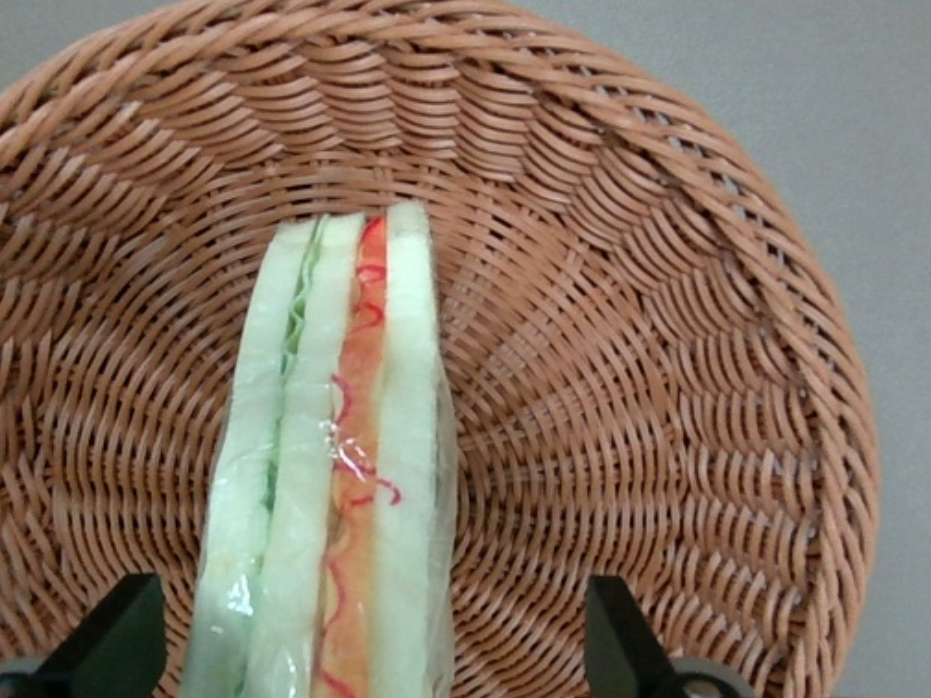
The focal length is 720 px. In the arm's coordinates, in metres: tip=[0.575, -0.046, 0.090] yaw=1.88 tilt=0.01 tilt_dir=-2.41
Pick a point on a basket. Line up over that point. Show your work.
Basket: at (632, 327)
Where the gripper would land: (380, 586)
Error right in the picture ≈ 0.078 m
Error up in the picture ≈ 0.049 m
Picture right, in the arm's axes = (cos(yaw), sin(yaw)) = (cos(1.88), sin(1.88)) = (-0.304, 0.953)
Picture up, in the arm's axes = (-sin(yaw), cos(yaw)) = (-0.953, -0.304)
Move = error right × picture right + error up × picture up = 0.078 × (-0.304, 0.953) + 0.049 × (-0.953, -0.304) = (-0.070, 0.059) m
Target = tip + move = (0.575, -0.046) + (-0.070, 0.059) = (0.505, 0.013) m
Length of the move = √((-0.070)² + 0.059²) = 0.092 m
Lined up before moving (within 0.02 m)? 0.092 ≥ 0.02, so no
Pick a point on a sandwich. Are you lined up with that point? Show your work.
Sandwich: at (337, 516)
Where the gripper would land: (380, 586)
Error right in the picture ≈ -0.008 m
Error up in the picture ≈ 0.020 m
Picture right, in the arm's axes = (cos(yaw), sin(yaw)) = (cos(1.88), sin(1.88)) = (-0.304, 0.953)
Picture up, in the arm's axes = (-sin(yaw), cos(yaw)) = (-0.953, -0.304)
Move = error right × picture right + error up × picture up = -0.008 × (-0.304, 0.953) + 0.020 × (-0.953, -0.304) = (-0.017, -0.014) m
Target = tip + move = (0.575, -0.046) + (-0.017, -0.014) = (0.558, -0.060) m
Length of the move = √((-0.017)² + (-0.014)²) = 0.022 m
Lined up (within 0.02 m)? 0.022 ≥ 0.02, so no
